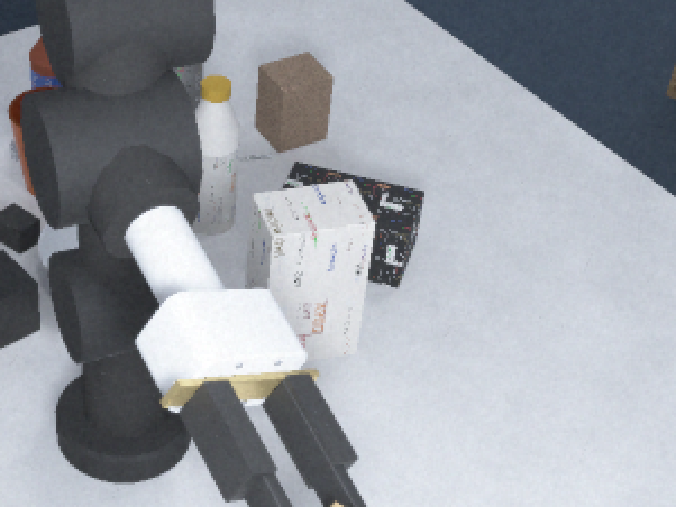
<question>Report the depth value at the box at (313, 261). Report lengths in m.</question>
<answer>1.32 m</answer>
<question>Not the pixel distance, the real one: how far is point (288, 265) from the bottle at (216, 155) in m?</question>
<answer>0.21 m</answer>
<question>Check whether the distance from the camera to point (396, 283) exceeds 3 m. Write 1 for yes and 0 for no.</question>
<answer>0</answer>
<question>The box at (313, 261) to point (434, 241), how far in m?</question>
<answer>0.27 m</answer>
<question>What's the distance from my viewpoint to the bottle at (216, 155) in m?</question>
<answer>1.47 m</answer>
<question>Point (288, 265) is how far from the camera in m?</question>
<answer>1.32 m</answer>
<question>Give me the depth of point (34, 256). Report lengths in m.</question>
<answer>1.49 m</answer>
